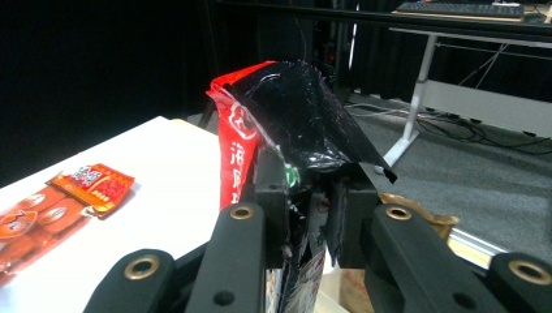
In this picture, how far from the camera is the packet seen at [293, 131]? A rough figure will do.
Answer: 9 cm
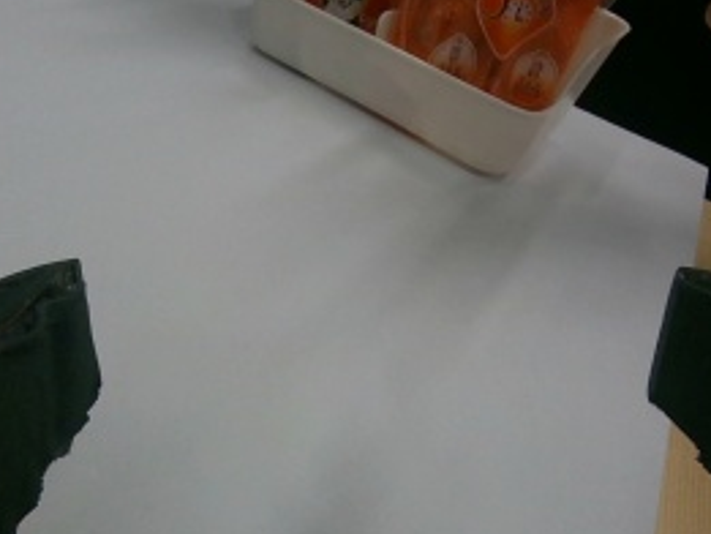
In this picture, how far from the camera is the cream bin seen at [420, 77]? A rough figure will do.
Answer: 36 cm
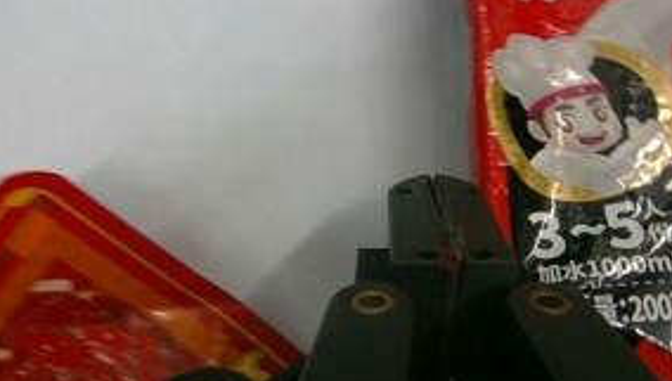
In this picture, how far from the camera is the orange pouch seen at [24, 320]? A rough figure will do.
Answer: 10 cm
